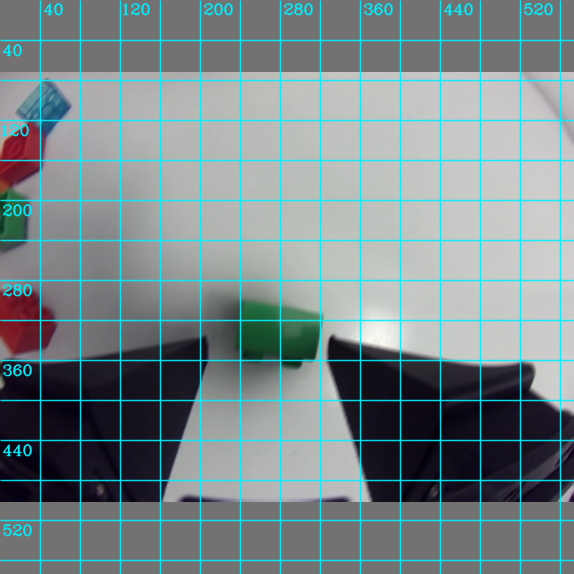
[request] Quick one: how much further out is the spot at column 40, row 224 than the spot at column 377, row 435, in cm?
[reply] 4.2 cm
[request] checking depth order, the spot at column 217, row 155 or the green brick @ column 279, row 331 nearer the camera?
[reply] the green brick @ column 279, row 331
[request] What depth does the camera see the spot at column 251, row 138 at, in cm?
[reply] 13.5 cm
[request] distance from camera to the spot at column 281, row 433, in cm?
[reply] 13.1 cm
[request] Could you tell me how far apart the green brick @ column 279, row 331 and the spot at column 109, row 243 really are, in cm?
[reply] 10.1 cm
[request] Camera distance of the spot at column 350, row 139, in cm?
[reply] 14.4 cm
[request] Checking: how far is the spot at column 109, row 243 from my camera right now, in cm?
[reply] 12.1 cm
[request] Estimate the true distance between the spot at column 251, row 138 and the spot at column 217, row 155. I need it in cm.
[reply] 2.2 cm
